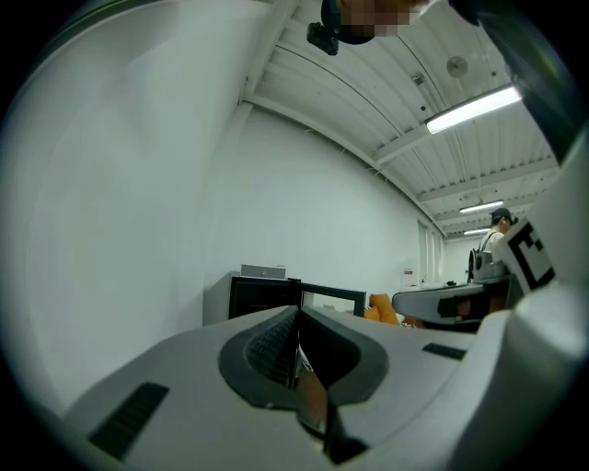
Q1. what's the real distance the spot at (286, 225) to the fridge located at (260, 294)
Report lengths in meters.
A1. 0.75

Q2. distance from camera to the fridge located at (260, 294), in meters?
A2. 0.72

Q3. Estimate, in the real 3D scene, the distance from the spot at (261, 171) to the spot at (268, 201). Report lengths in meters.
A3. 0.35

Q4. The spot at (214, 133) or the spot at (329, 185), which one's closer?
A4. spot at (214, 133)

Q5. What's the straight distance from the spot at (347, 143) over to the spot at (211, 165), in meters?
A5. 2.20

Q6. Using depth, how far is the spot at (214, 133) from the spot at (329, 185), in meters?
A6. 1.46

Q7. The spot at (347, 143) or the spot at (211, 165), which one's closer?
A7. spot at (211, 165)

